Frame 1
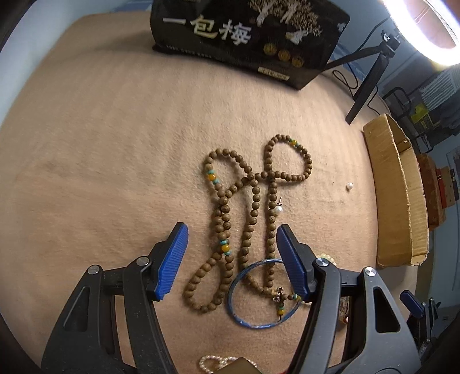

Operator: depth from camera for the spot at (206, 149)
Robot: approximately 6.0 inches
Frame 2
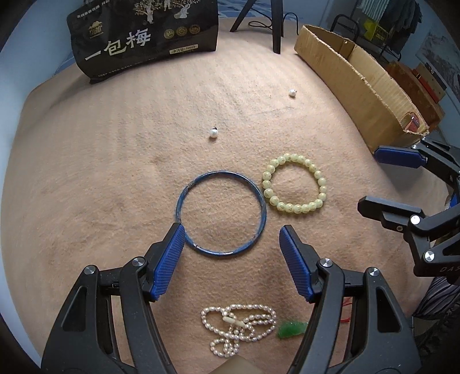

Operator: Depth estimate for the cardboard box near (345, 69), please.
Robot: approximately 6.4 inches
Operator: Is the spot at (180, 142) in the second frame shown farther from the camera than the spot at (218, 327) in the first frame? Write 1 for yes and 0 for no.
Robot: 1
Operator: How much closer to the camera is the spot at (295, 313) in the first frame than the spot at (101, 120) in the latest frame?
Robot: 1.5 inches
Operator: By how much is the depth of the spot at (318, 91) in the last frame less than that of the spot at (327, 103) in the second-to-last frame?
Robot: 1.4 inches
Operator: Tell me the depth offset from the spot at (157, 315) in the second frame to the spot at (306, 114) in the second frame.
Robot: approximately 3.4 inches
